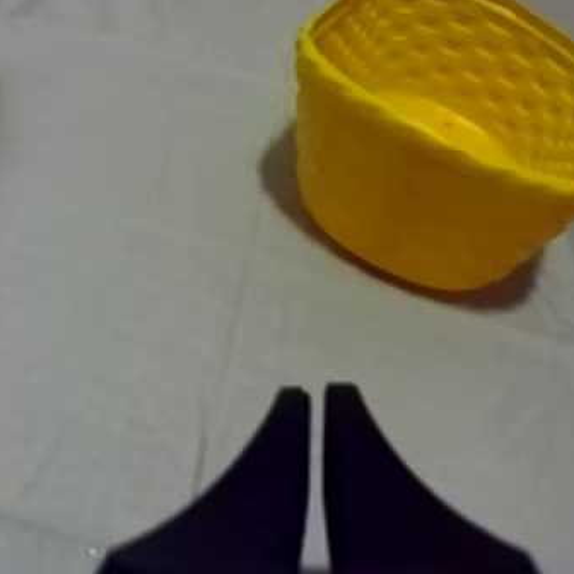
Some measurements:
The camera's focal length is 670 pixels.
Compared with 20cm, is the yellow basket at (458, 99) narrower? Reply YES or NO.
YES
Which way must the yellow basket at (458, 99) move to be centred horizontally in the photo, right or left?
left
